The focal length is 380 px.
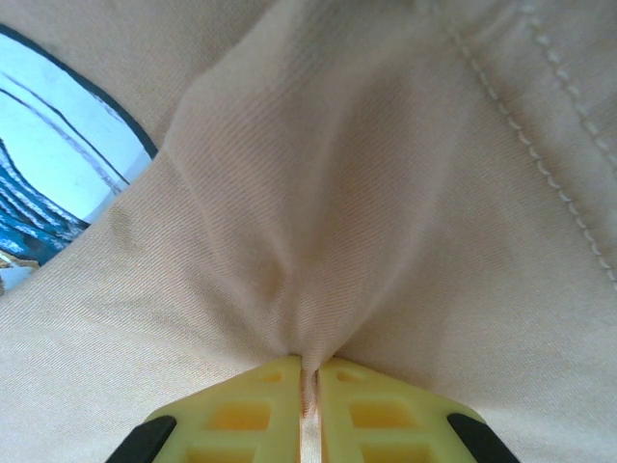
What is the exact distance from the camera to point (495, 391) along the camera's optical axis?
0.086m

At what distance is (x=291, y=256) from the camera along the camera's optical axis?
7.3 centimetres

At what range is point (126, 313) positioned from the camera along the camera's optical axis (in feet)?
0.274

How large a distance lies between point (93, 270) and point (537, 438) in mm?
115

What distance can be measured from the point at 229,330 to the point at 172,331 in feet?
0.046

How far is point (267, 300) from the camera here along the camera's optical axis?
7.8 centimetres

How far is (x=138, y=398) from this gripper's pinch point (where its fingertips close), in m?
0.051

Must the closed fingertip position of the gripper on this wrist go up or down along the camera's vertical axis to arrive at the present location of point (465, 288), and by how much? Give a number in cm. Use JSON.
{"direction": "up", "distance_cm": 2.4}

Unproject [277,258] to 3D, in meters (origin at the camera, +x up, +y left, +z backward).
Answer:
(-0.005, 0.005, -0.074)

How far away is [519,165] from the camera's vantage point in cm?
5.7

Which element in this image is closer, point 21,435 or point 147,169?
point 147,169

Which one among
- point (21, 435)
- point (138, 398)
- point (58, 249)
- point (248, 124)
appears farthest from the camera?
point (21, 435)

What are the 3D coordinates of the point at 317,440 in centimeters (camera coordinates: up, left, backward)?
(-5.7, -0.4, -10.4)

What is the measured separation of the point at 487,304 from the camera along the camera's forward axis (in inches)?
2.88

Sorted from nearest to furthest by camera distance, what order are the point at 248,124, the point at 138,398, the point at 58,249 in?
1. the point at 248,124
2. the point at 58,249
3. the point at 138,398

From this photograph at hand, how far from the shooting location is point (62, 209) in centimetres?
7.5

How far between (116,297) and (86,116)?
3.8 centimetres

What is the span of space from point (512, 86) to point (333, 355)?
6.2 centimetres

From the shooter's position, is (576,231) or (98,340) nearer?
(576,231)

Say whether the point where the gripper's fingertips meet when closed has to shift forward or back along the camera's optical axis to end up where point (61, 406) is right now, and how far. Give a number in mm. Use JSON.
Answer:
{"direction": "forward", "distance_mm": 20}

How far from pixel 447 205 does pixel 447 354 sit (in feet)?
0.120

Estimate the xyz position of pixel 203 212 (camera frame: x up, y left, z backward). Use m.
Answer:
(0.004, 0.018, -0.068)

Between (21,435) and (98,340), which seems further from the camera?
(21,435)

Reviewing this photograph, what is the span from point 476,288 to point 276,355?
4.6 cm

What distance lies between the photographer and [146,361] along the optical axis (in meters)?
0.095

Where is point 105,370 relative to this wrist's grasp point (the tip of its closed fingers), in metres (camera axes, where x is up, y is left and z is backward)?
(-0.002, 0.054, -0.007)

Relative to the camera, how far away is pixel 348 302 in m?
0.074
